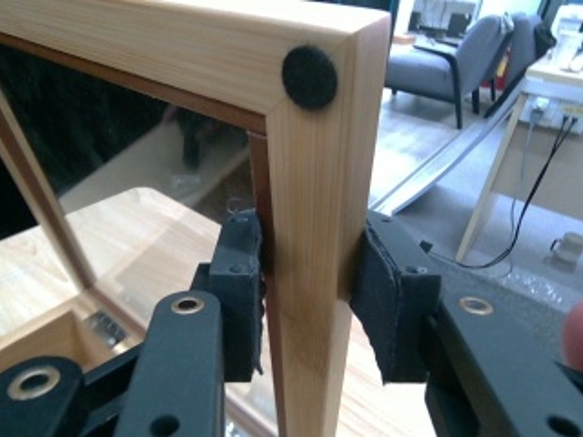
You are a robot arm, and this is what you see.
[request] What's farther from the viewpoint: the round black bumper seen at x=310, y=77 or pixel x=356, y=346? Tell me briefly.
[reply] That's pixel x=356, y=346.
[request] I'd like the distance from the camera to pixel x=312, y=184. Tell me briefly.
[reply] 0.08m from the camera.
[request] pixel x=436, y=326 vs pixel x=478, y=79, which is further away
Tell me briefly.
[reply] Pixel x=478, y=79 sits farther back.
[request] How far into the scene is pixel x=456, y=172, counting from the camera? Tell me briefly.
[reply] It's roughly 2.37m from the lens.
[request] Work out how far pixel x=507, y=57 is from the camera's viewpoint. Tell me briefly.
[reply] Roughly 3.39m.
[request] depth of pixel x=436, y=133
Tell me briefly.
[reply] I'd estimate 3.00m.
